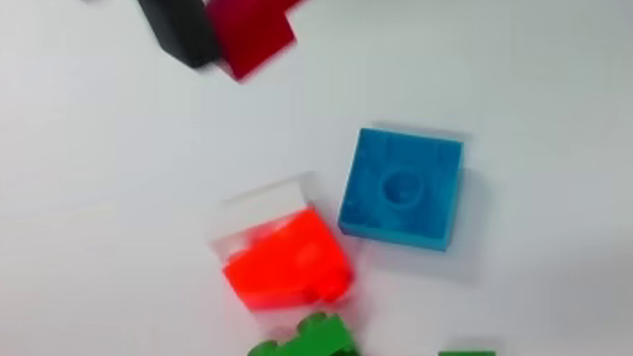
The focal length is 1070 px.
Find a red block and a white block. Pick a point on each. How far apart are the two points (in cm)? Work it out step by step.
Red block: at (297, 267), depth ≈ 30.2 cm
White block: at (255, 214), depth ≈ 31.2 cm
Offset in the image plane ≈ 1.8 cm
Depth offset = 31.2 - 30.2 = 1.0 cm
Distance = sqrt(offset in the image plane^2 + depth offset^2) = sqrt(1.8^2 + 1.0^2) = 2.1 cm
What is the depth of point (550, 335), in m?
0.293
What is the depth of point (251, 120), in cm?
34.2
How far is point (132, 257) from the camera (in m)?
0.326
